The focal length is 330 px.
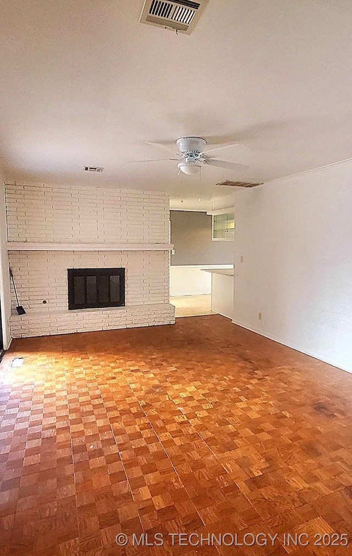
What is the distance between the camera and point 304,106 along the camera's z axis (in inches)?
86.1

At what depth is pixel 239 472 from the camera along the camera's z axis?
2033 millimetres

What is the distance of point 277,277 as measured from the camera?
15.7ft

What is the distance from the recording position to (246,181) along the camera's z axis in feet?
15.7

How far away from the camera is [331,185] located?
380cm

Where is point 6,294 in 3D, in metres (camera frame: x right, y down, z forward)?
(-2.40, 0.23, 4.66)

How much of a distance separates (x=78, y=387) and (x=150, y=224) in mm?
3393

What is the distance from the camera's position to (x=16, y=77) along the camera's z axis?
1841mm

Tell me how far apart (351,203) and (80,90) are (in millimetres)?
2960

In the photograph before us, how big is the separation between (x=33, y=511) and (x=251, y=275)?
4.40 metres

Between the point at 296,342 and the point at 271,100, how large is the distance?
10.7 feet

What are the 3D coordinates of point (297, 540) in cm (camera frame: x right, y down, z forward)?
(58, 125, 157)

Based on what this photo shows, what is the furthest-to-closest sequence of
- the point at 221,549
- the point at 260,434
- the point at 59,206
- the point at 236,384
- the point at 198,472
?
the point at 59,206, the point at 236,384, the point at 260,434, the point at 198,472, the point at 221,549

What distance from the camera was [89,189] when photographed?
5398mm

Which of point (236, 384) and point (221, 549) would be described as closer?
point (221, 549)

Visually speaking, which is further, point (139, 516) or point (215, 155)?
point (215, 155)

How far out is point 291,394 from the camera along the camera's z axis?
10.1 feet

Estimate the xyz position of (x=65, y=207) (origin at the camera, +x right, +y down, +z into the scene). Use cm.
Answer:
(-179, -114, 529)

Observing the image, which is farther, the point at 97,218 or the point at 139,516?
the point at 97,218

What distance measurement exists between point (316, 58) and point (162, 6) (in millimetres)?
826

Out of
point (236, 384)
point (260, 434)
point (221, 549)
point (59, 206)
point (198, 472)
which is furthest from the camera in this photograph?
point (59, 206)

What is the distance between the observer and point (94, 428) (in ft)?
8.25

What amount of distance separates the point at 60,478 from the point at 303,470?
149 cm
